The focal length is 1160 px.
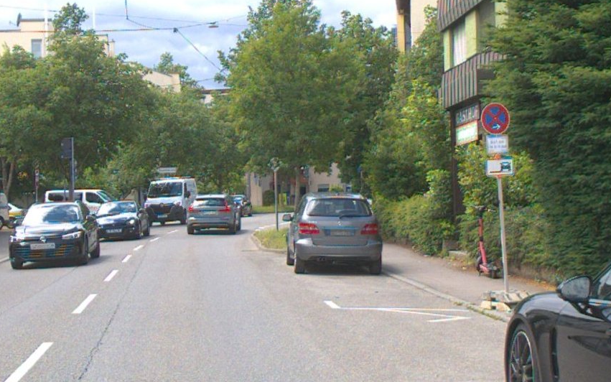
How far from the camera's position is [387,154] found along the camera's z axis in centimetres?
3420

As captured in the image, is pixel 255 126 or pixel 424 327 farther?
pixel 255 126

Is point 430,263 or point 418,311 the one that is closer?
point 418,311

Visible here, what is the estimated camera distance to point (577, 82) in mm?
15762

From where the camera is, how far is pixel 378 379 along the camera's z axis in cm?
949

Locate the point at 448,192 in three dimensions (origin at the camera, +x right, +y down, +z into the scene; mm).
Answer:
(3314, 22, 27487)

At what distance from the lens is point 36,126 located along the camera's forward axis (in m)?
54.7

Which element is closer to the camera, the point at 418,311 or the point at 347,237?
the point at 418,311

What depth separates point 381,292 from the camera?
60.1ft

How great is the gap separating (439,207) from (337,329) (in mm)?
15029

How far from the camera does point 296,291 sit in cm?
1820

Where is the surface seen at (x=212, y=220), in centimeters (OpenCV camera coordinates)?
(-351, 106, 4327)

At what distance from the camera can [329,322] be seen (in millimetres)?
13913

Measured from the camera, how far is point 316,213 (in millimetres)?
23236

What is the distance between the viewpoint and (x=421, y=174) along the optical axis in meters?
33.8

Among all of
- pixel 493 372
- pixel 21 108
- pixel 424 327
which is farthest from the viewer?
pixel 21 108

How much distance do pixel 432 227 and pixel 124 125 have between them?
31.0 m

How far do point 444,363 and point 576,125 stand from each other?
6349mm

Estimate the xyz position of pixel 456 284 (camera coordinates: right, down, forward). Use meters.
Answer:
(2.48, 1.47, 19.43)

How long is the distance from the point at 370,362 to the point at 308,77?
25989mm

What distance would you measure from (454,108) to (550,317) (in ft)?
67.4

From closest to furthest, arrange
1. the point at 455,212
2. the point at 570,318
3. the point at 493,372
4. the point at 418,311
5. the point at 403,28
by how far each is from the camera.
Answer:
1. the point at 570,318
2. the point at 493,372
3. the point at 418,311
4. the point at 455,212
5. the point at 403,28

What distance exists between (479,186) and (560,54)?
7.24 m
